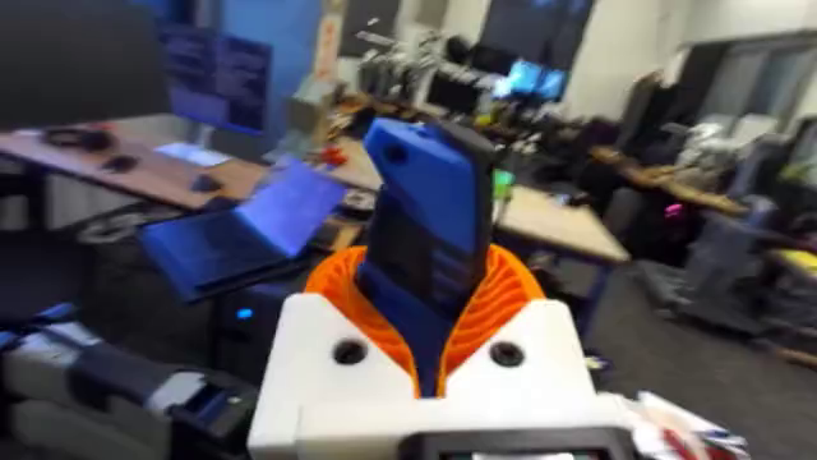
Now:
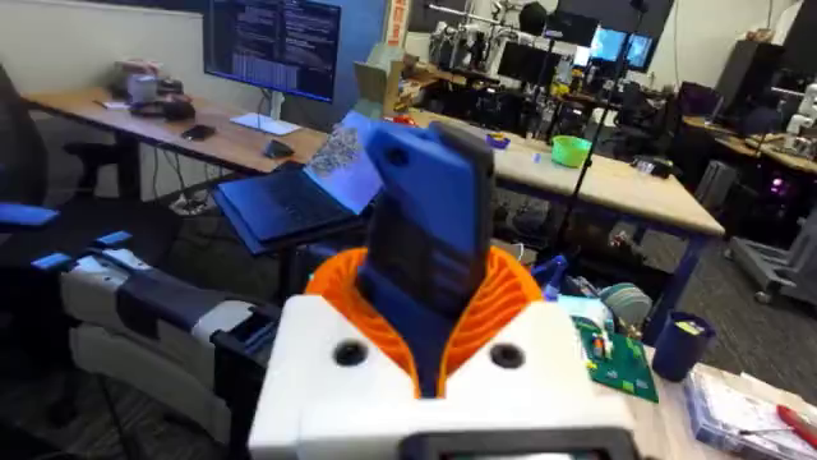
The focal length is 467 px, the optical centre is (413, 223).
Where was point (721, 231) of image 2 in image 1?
[627, 256]
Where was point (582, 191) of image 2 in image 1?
[504, 222]
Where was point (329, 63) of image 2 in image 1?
[260, 97]
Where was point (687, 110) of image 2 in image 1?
[595, 142]
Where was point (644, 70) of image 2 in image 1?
[558, 101]
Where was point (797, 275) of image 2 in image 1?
[693, 293]
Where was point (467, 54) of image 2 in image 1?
[395, 83]
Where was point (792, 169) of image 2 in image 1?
[685, 198]
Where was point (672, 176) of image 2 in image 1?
[584, 205]
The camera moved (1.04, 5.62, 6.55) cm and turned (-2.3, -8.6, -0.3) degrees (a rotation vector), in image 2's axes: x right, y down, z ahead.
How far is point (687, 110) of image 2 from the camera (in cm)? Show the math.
Same point in image 1: (595, 142)
Lens distortion: small
Corrected for the turn = (595, 142) rotated by (2.3, 8.6, 0.3) degrees = (684, 117)
Disparity in y = 117 - 110 = 7 px, too small to triangulate
Estimated depth ≈ 560.3 cm
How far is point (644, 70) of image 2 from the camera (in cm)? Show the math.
Same point in image 1: (558, 101)
Lens distortion: small
Corrected for the turn = (558, 101) rotated by (2.3, 8.6, 0.3) degrees = (642, 73)
Disparity in y = 73 - 70 = 3 px, too small to triangulate
Estimated depth ≈ 583.1 cm
